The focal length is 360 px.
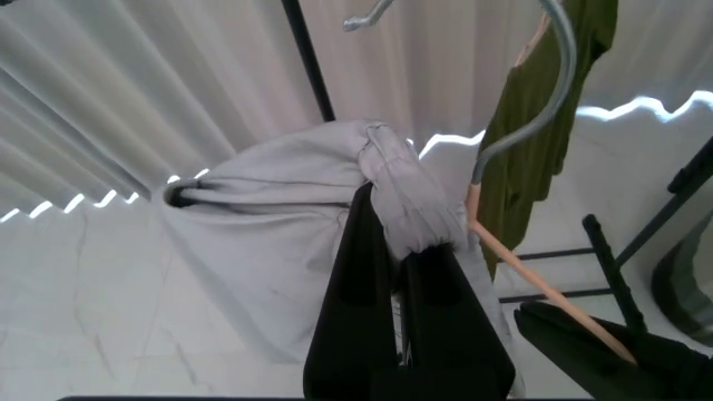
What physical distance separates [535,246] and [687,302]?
0.43 m

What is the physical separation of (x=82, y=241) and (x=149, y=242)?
1.291 feet

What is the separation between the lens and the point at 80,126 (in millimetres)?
1416

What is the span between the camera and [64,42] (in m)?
1.15

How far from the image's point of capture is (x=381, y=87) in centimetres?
140.4

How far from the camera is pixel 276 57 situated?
1.24m

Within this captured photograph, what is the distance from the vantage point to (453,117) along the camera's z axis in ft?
4.95

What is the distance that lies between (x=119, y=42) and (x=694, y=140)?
6.991ft

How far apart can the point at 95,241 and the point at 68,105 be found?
0.71 metres

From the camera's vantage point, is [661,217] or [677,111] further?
[677,111]

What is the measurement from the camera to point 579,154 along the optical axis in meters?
1.46

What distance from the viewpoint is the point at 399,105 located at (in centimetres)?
147.6

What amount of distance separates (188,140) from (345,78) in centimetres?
72.5

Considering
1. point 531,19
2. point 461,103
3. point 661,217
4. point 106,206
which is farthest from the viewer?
point 106,206

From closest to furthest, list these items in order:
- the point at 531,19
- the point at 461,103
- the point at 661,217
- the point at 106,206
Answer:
the point at 661,217 → the point at 531,19 → the point at 461,103 → the point at 106,206

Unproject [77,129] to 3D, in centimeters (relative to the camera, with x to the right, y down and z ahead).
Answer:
(-111.0, -28.7, 143.6)

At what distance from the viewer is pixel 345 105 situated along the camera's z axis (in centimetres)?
150.1

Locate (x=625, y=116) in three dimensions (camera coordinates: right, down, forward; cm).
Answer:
(114.3, -35.6, 150.0)

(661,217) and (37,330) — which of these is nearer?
(661,217)

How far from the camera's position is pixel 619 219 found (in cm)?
127.5

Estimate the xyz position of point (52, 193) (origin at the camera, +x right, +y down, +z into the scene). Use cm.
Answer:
(-151.7, -3.9, 180.1)

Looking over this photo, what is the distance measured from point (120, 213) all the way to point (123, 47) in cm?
93.4

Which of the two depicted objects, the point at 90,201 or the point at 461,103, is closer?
the point at 461,103
